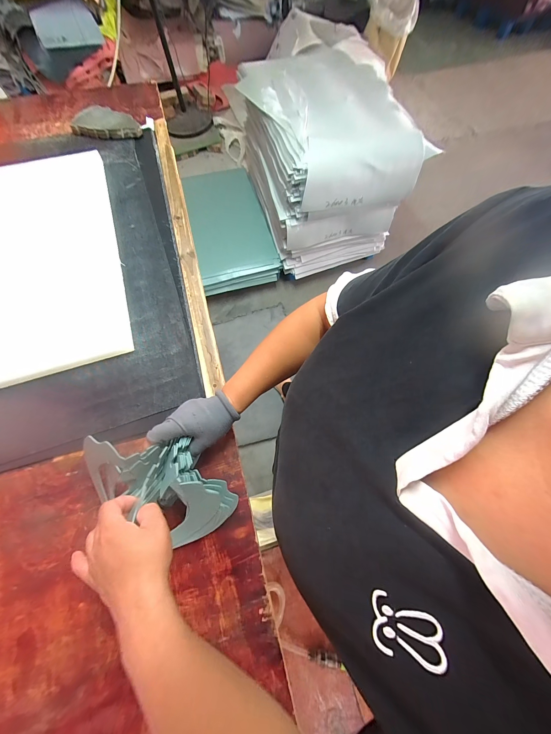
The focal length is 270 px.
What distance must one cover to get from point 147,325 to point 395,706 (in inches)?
21.90

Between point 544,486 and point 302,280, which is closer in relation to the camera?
point 544,486

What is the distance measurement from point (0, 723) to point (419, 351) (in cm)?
61.0

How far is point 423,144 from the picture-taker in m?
1.091

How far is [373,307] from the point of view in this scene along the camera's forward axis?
0.762 ft

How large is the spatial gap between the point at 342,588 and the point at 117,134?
1.082 metres

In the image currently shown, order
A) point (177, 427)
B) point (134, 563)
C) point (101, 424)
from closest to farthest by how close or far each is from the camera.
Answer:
1. point (134, 563)
2. point (177, 427)
3. point (101, 424)

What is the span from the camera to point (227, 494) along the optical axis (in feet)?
1.218

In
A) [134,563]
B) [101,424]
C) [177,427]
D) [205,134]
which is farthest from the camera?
[205,134]

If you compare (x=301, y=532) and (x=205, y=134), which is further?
(x=205, y=134)

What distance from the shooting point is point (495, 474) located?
0.483 ft

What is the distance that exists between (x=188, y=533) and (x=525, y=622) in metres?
0.356

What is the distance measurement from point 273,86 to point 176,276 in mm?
1255

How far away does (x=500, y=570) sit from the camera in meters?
0.120

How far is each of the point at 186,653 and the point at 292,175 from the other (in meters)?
1.317

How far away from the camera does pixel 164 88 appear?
1975 mm

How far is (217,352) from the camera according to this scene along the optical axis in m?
0.478

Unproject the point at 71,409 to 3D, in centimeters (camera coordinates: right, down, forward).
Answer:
(-33.8, 7.0, 44.0)

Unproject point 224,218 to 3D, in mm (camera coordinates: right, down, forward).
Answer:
(-292, -849, 1518)

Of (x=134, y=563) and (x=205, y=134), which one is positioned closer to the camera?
(x=134, y=563)

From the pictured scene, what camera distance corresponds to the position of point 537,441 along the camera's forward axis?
0.138 metres

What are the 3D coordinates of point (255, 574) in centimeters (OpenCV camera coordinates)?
(-2.8, 28.8, 36.8)

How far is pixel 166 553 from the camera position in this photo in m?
0.252
